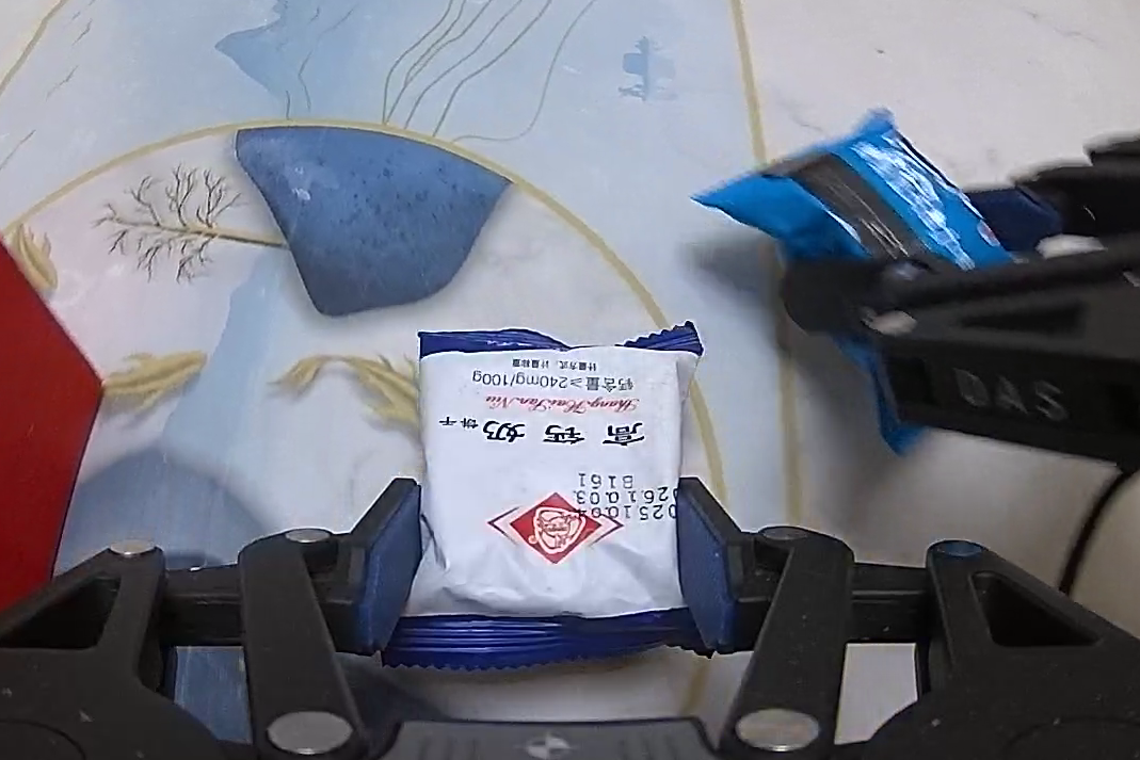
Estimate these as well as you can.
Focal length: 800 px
Input: How wide must the gripper open to fit around the white snack packet at (550, 454) (m)?
Output: 0.048 m
Input: Tell me the distance from the viewpoint to the white snack packet at (550, 454). (Unit: m)
Output: 0.153 m
